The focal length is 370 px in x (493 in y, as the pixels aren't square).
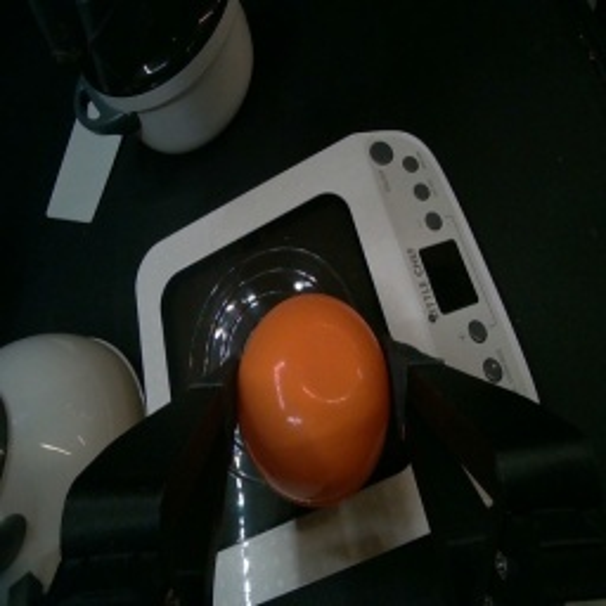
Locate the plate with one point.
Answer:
(190, 275)

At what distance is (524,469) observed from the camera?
7.2 centimetres

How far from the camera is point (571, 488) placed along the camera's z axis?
0.072 metres

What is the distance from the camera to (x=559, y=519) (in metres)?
0.071

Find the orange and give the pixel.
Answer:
[323, 396]

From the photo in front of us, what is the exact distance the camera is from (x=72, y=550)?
6.8 centimetres
